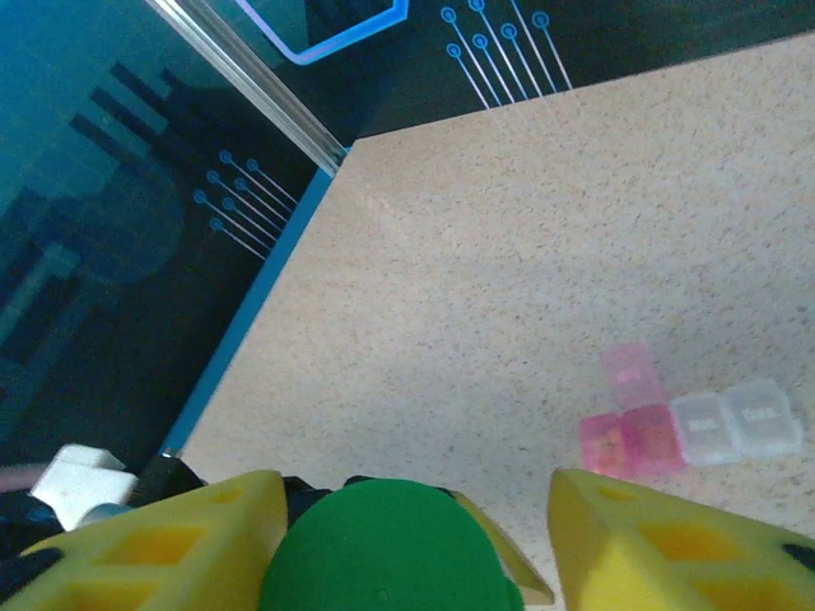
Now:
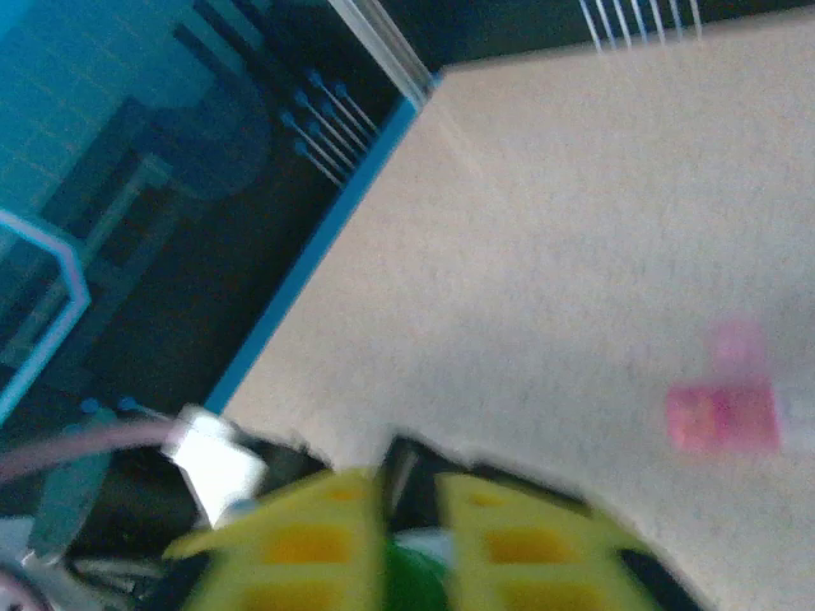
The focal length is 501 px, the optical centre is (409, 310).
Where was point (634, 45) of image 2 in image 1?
[519, 105]
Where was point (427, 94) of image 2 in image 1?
[339, 162]
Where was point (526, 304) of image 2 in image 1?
[443, 354]
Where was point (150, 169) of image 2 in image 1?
[54, 261]
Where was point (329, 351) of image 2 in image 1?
[257, 427]
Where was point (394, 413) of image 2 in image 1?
[324, 483]
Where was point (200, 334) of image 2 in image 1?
[122, 425]
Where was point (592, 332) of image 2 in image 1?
[507, 374]
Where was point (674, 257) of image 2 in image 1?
[572, 291]
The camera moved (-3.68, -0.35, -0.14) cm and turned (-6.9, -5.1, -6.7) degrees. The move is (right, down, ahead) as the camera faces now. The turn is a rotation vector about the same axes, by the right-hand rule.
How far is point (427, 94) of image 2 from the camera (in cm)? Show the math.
Same point in image 1: (339, 162)
Lens distortion: small
With the camera's turn undone = (339, 162) rotated by (6.9, 5.1, 6.7) degrees = (404, 90)
Shift in x = 404 - 427 = -23 px
Pixels from centre = 404 - 409 = -5 px
Depth = (focal length · move right - pixels from centre · move ahead) / shift = (501 · (-3.68) - (-5) · (-0.14)) / (-23) = (-1843.68 - 0.7) / (-23) = -1844.38 / (-23) = 80.2 cm
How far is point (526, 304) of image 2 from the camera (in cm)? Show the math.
Same point in image 1: (443, 354)
Lens distortion: small
With the camera's turn undone = (443, 354) rotated by (6.9, 5.1, 6.7) degrees = (486, 300)
Shift in x = 486 - 526 = -40 px
Pixels from centre = 486 - 409 = 77 px
Depth = (focal length · move right - pixels from centre · move ahead) / shift = (501 · (-3.68) - 77 · (-0.14)) / (-40) = (-1843.68 - (-10.78)) / (-40) = -1832.9 / (-40) = 45.8 cm
